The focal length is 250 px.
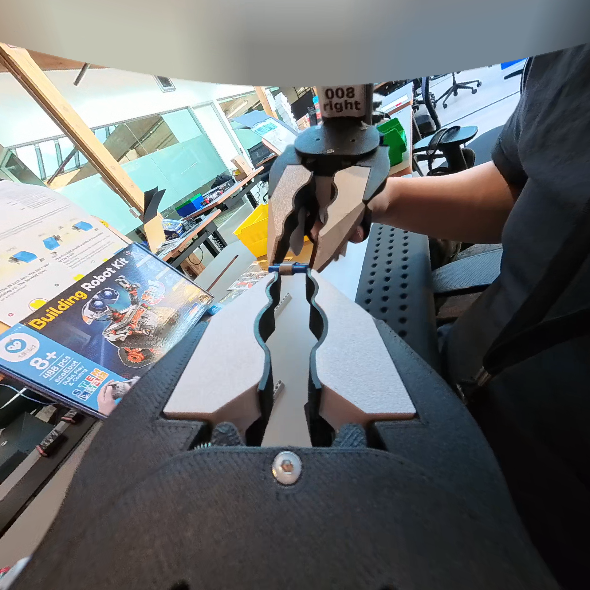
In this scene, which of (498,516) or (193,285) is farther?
(193,285)

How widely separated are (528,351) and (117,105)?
6.255 m

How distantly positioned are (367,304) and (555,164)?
22.0cm

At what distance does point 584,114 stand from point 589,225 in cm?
7.9

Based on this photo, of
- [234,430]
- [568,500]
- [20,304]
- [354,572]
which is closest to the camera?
[354,572]

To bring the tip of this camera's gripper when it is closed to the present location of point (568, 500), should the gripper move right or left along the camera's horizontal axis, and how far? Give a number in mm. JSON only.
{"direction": "right", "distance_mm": 156}

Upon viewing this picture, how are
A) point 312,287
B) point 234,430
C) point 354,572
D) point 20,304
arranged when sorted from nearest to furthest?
point 354,572, point 234,430, point 312,287, point 20,304

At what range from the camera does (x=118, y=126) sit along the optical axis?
4377 mm

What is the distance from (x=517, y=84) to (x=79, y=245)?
4851 mm

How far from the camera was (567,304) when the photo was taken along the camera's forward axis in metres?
0.144

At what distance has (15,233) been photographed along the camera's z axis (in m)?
0.502

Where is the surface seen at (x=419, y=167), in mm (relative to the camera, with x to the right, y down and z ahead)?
(1144, -1178, 2279)

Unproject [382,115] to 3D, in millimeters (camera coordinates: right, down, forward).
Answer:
(346, -709, 975)

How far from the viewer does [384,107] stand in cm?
170.1

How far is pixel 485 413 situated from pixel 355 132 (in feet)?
0.814

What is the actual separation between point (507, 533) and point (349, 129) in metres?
0.253

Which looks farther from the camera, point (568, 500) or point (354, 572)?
point (568, 500)

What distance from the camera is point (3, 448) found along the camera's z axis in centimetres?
123.0

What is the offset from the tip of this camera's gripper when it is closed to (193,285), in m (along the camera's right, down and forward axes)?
(-0.250, -0.008, 0.457)

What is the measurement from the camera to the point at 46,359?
391 mm

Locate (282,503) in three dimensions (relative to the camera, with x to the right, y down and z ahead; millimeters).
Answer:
(-2, 38, 45)

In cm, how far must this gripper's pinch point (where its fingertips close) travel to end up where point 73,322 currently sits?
48.4

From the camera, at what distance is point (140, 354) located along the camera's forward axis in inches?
18.58

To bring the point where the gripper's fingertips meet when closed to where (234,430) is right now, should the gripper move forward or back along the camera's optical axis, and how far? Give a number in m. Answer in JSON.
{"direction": "back", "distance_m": 0.093}

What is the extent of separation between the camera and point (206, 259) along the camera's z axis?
4021 millimetres

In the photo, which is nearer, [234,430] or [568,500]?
[234,430]

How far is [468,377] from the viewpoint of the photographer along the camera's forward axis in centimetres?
21.2
